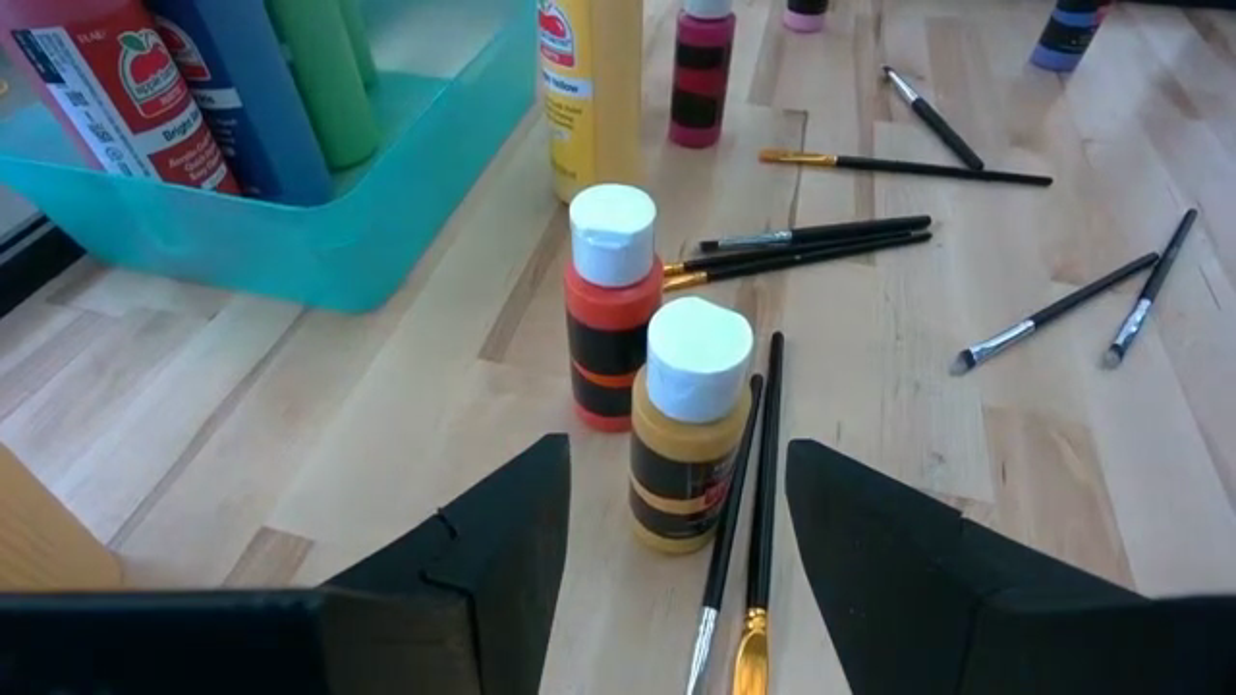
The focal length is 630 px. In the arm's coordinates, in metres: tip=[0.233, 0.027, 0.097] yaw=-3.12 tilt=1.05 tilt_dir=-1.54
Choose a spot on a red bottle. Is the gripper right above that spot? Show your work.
Red bottle: pixel (609, 305)
Going straight down, the gripper lands at: (658, 654)
Gap right in the image: about -0.015 m
Gap up in the image: about 0.089 m
Image right, in the arm's axes = (cos(yaw), sin(yaw)) = (cos(-3.12), sin(-3.12)) = (-1.000, -0.022)
Image up, in the arm's axes = (-sin(yaw), cos(yaw)) = (0.022, -1.000)
Move = gap right * image right + gap up * image up = -0.015 * (-1.000, -0.022) + 0.089 * (0.022, -1.000) = (0.017, -0.089) m
New position = tip + move = (0.233, 0.027) + (0.017, -0.089) = (0.250, -0.062) m
Distance to move = sqrt(0.017^2 + (-0.089)^2) = 0.091 m
Lined up (within 0.02 m)? 0.091 >= 0.02, so no
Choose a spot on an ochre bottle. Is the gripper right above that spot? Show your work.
Ochre bottle: pixel (690, 429)
Going straight down, the gripper lands at: (658, 654)
Gap right in the image: about 0.008 m
Gap up in the image: about 0.040 m
Image right, in the arm's axes = (cos(yaw), sin(yaw)) = (cos(-3.12), sin(-3.12)) = (-1.000, -0.022)
Image up, in the arm's axes = (-sin(yaw), cos(yaw)) = (0.022, -1.000)
Move = gap right * image right + gap up * image up = 0.008 * (-1.000, -0.022) + 0.040 * (0.022, -1.000) = (-0.007, -0.040) m
New position = tip + move = (0.233, 0.027) + (-0.007, -0.040) = (0.226, -0.013) m
Distance to move = sqrt((-0.007)^2 + (-0.040)^2) = 0.041 m
Lined up (within 0.02 m)? 0.041 >= 0.02, so no
